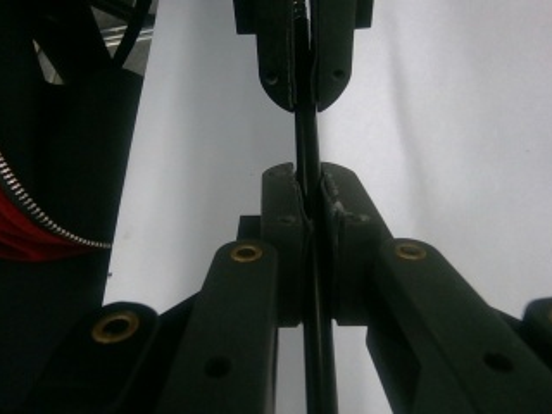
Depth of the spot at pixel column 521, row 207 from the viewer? 15.0 cm
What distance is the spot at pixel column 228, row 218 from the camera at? 17.5 cm
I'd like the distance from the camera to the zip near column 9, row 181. 15.1 cm
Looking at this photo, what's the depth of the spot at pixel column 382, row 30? 20.4 cm
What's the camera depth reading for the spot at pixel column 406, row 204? 16.1 cm
